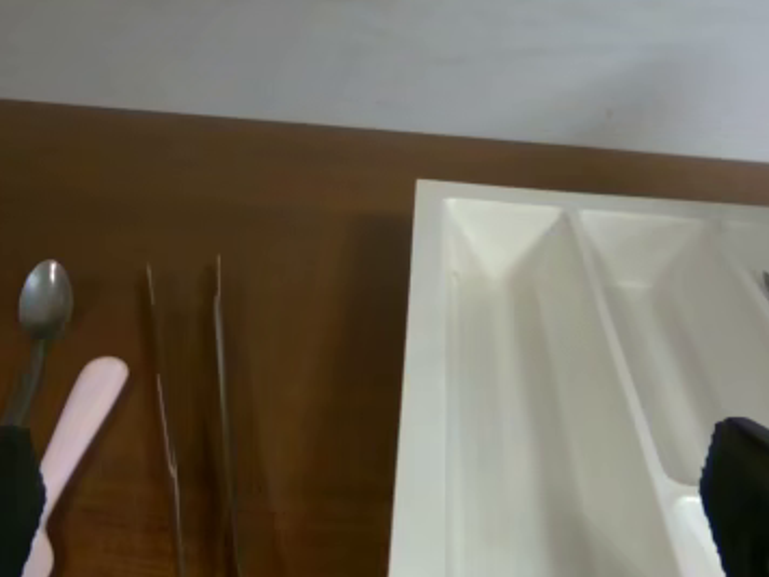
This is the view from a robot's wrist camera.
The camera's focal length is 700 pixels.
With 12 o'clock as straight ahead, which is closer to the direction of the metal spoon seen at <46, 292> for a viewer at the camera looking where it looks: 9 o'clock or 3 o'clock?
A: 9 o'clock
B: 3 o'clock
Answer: A
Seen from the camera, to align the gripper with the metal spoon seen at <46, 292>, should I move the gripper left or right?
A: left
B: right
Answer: A
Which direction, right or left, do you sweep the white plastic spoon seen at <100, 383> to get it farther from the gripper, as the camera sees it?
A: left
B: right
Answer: A
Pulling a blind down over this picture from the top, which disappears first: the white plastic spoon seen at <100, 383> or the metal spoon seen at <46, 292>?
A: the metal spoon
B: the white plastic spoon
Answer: A
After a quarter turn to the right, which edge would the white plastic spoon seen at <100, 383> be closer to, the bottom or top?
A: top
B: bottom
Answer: A
